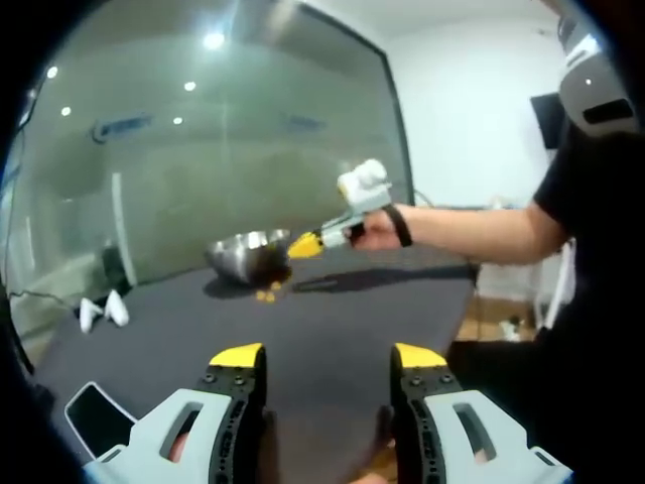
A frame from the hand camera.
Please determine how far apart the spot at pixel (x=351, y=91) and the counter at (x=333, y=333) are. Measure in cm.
approximately 135.8 cm

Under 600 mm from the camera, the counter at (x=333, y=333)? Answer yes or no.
yes

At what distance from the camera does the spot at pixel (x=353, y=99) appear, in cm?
approximately 109.0 cm

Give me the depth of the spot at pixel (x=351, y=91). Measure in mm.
approximately 1074 mm

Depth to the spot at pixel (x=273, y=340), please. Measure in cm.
approximately 23.0 cm

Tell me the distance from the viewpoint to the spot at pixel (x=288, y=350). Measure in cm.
approximately 21.0 cm

